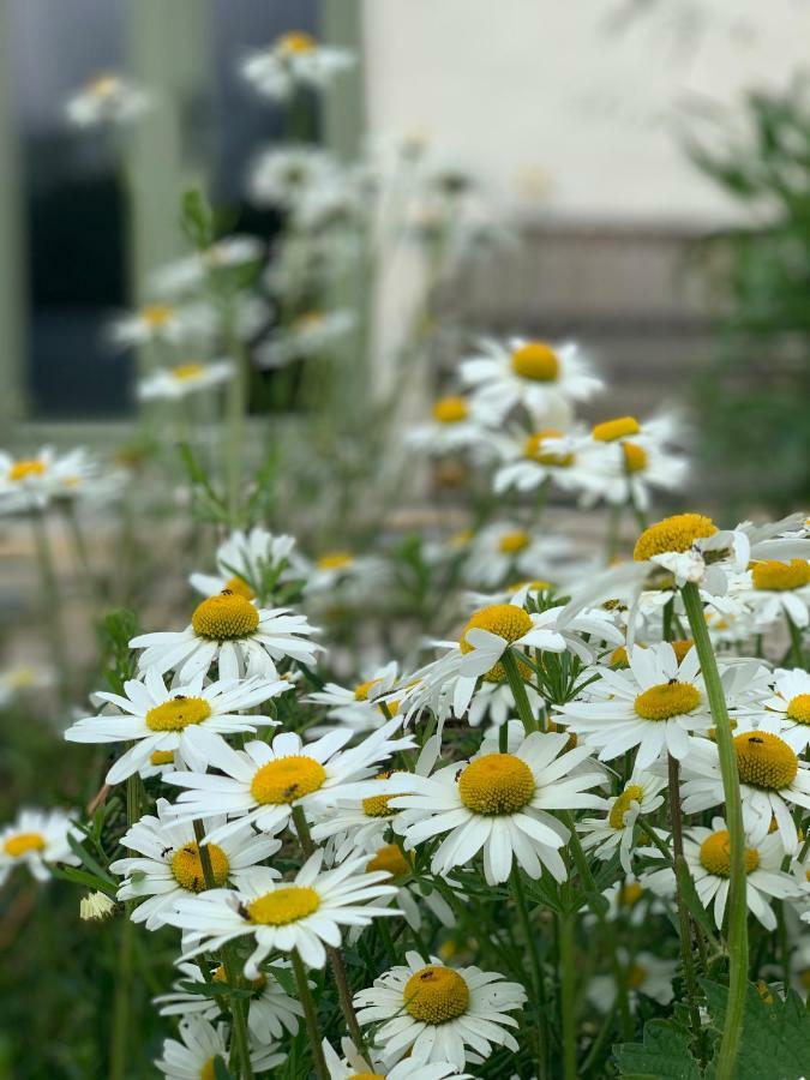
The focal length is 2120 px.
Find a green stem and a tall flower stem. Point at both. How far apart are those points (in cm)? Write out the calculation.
Green stem: pixel (329, 948), depth ≈ 52.8 cm
Tall flower stem: pixel (679, 900), depth ≈ 54.2 cm
Gap in the image plane ≈ 9.0 cm
Depth gap = 54.2 - 52.8 = 1.4 cm
Straight-line distance = √(gap in the image plane² + depth gap²) = √(9.0² + 1.4²) = 9.1 cm
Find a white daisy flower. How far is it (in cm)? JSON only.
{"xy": [286, 778], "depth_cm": 52.9}
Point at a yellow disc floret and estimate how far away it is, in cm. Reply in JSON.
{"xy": [673, 535], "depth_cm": 52.2}
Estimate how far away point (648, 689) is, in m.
0.539
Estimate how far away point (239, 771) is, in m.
0.544
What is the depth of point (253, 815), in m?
0.521
